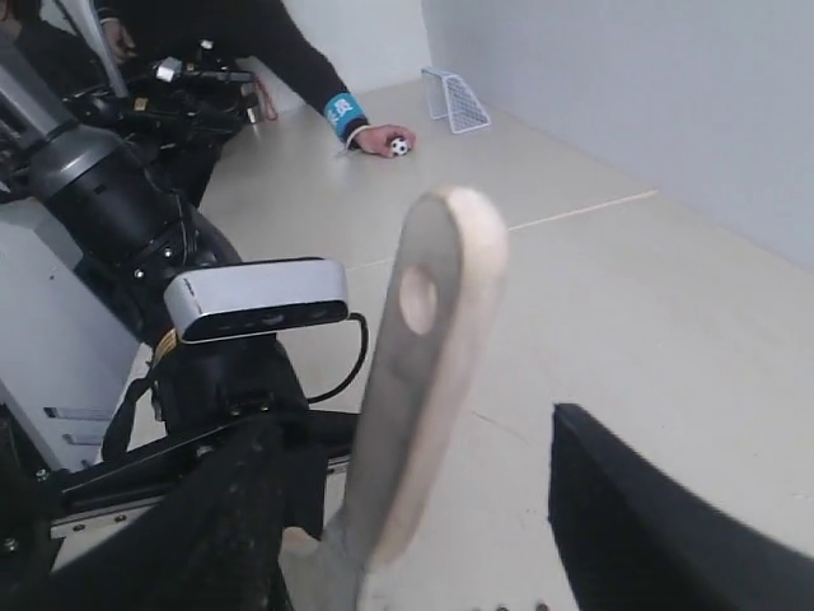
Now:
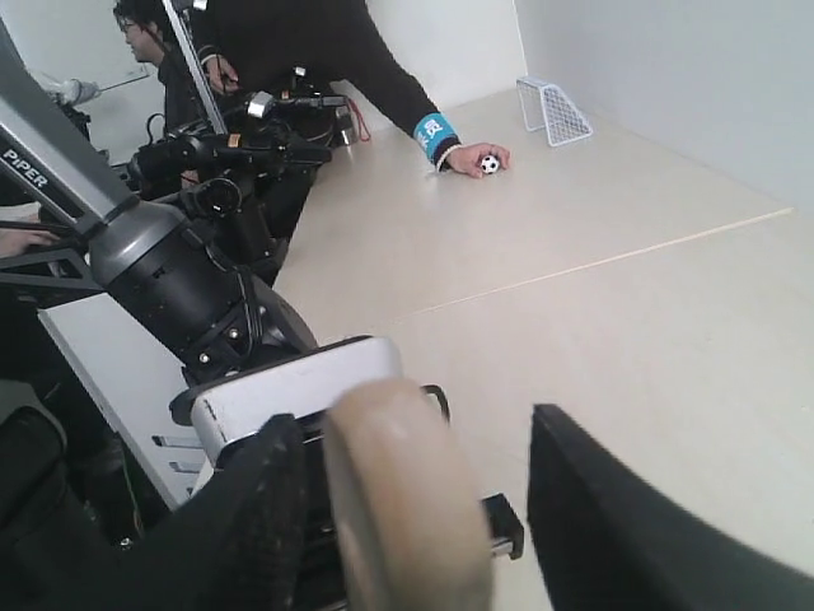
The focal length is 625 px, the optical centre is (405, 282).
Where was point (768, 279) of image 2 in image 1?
[635, 246]
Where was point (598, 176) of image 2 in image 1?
[496, 159]
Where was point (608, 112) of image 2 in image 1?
[506, 104]
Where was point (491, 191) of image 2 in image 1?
[399, 170]
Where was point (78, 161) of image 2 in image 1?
[23, 80]
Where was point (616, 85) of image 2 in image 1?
[513, 79]
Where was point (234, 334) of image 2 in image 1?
[168, 253]
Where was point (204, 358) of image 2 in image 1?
[138, 274]
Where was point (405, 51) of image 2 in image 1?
[314, 34]
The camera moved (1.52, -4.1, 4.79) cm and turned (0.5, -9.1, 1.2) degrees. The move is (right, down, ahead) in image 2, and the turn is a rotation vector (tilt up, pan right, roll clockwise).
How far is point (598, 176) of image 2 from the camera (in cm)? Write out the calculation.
Match in image 1: (496, 159)
Lens distortion: small
With the camera's turn undone = (496, 159) rotated by (-0.5, 9.1, -1.2) degrees = (598, 157)
Parallax in y = 157 − 176 = -19 px
Pixels from centre = 157 − 282 = -125 px
Depth = (focal length × move down − pixels from centre × move ahead) ÷ parallax = (625 × (-4.1) − (-125) × 4.79) ÷ (-19) = (-2562.5 − (-598.75)) ÷ (-19) = -1963.75 ÷ (-19) = 103.4 cm
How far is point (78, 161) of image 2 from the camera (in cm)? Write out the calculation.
Match in image 1: (23, 80)
Lens distortion: small
With the camera's turn undone = (23, 80) rotated by (-0.5, 9.1, -1.2) degrees = (145, 108)
Parallax in x = 145 − 78 = 67 px
Pixels from centre = 145 − 405 = -260 px
Depth = (focal length × move right − pixels from centre × move ahead) ÷ parallax = (625 × 1.52 − (-260) × 4.79) ÷ 67 = (950 − (-1245.4)) ÷ 67 = 2195.4 ÷ 67 = 32.8 cm
